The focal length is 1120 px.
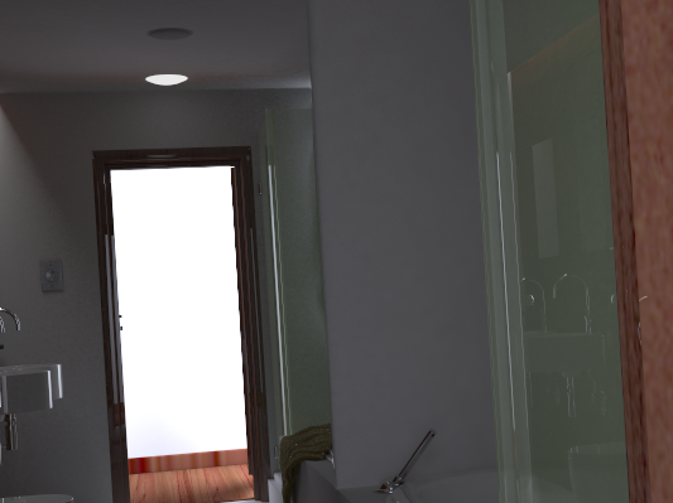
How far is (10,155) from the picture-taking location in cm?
368

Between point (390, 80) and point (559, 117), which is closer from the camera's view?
point (559, 117)

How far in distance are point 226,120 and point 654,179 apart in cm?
277

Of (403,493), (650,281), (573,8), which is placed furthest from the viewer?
(403,493)

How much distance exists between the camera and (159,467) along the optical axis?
12.1ft

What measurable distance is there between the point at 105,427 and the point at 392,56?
1598 mm

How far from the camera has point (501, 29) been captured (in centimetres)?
204

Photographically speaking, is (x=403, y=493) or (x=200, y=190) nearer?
(x=403, y=493)

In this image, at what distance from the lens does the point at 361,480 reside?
3.83 metres

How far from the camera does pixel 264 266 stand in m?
3.79

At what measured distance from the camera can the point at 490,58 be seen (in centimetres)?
211

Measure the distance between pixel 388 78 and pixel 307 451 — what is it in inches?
52.0

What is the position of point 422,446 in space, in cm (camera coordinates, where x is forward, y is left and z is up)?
(363, -28, -64)

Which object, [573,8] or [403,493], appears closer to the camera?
[573,8]

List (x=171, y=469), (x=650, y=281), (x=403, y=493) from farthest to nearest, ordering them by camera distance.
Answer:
(x=171, y=469) → (x=403, y=493) → (x=650, y=281)

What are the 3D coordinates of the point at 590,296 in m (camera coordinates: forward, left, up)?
(1.68, -0.38, -0.07)

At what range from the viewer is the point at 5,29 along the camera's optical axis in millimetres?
3701

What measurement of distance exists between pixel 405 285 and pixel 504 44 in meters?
1.93

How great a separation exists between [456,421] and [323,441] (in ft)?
1.57

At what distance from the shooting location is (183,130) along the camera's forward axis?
12.4 ft

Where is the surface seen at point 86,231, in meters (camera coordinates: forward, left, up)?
(3.71, 0.82, 0.06)

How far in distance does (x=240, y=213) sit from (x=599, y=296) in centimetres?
227

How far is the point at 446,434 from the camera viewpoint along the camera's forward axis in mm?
3888
